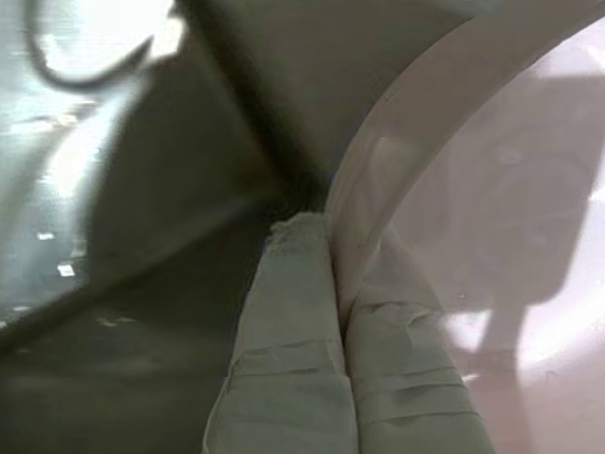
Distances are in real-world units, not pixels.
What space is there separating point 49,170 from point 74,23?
82 millimetres

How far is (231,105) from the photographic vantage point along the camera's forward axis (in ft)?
1.255

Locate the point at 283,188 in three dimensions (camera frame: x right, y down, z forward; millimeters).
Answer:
(-12, -21, 391)

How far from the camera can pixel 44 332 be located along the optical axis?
0.412 metres

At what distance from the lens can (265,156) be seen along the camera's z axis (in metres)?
0.388

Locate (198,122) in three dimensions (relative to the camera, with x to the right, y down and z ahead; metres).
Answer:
(-0.058, -0.057, 0.386)

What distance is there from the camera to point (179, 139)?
1.276 ft

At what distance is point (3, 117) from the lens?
382 millimetres

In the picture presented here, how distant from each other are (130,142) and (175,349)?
0.402 ft

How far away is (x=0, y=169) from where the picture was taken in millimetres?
389

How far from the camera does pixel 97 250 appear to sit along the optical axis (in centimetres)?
40.3

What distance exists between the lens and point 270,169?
390 mm

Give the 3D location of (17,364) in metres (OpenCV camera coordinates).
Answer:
(-0.178, 0.086, 0.415)

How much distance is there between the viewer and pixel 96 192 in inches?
15.56
